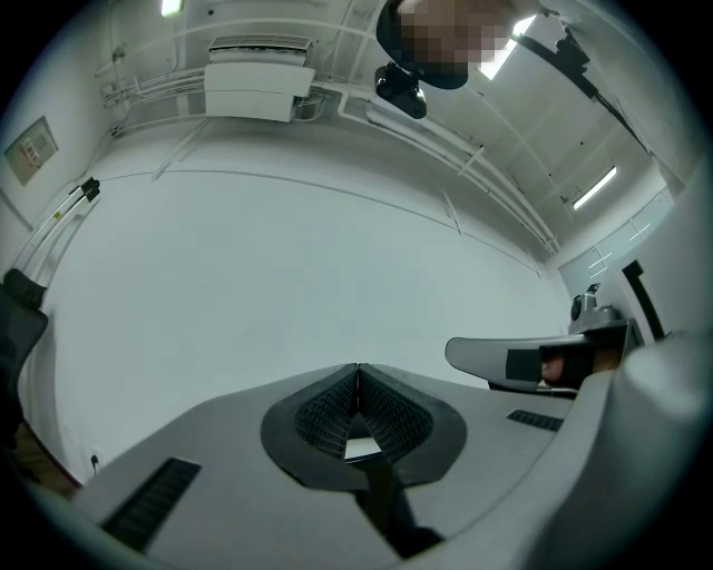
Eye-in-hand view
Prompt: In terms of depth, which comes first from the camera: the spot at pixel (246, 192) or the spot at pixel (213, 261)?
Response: The spot at pixel (213, 261).

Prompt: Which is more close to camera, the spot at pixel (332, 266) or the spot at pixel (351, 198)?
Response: The spot at pixel (332, 266).

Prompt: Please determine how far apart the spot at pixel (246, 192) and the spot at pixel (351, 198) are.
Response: 62.9 cm.

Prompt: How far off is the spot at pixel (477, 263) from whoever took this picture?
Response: 124.6 cm.

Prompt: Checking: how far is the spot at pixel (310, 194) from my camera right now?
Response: 91.5 cm.

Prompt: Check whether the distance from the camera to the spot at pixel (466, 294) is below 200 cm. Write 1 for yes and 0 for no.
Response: 1

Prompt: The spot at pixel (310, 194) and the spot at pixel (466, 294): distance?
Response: 119.3 cm.

